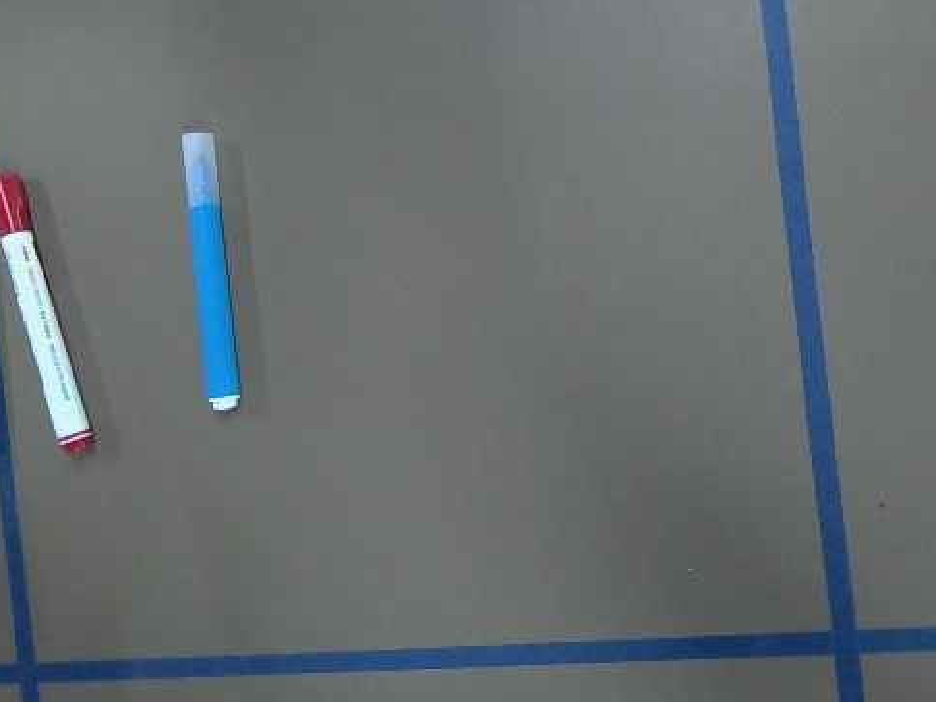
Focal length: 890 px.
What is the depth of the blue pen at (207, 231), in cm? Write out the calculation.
Actual size ≈ 13.2 cm
Edges: (198, 134), (225, 408)
Apparent size = √((225 - 198)² + (408 - 134)²) = 275 px
Depth = focal length · actual size / apparent size = 890 · 13.2 / 275 = 42.7 cm
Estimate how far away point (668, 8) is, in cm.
39.7
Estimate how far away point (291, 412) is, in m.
0.430
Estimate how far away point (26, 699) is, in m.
0.455
